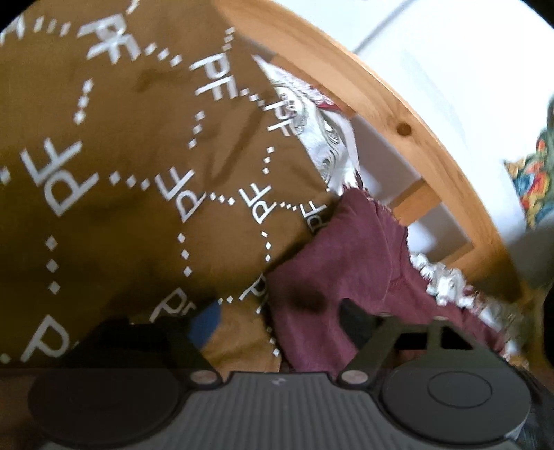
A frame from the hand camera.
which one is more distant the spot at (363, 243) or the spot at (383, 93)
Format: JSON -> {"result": "spot at (383, 93)"}
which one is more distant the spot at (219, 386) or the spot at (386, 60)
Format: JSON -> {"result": "spot at (386, 60)"}
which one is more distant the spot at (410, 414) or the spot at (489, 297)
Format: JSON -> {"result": "spot at (489, 297)"}
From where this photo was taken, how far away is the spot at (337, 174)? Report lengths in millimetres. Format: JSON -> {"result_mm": 235}
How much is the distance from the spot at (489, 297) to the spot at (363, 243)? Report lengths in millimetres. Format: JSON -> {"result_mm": 475}
